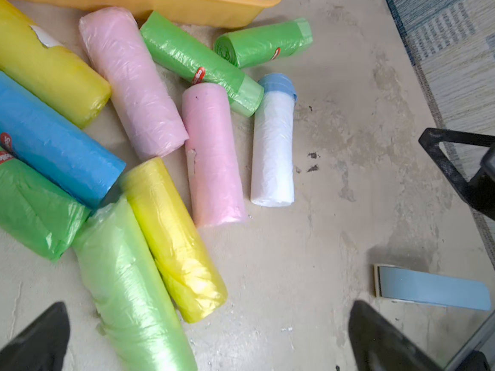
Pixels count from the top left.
Input: Is it true that the pink roll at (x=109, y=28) is anywhere but the right half of the image?
Output: Yes
Input: Would the pink roll have to move leftward in the picture to reach its centre?
Output: No
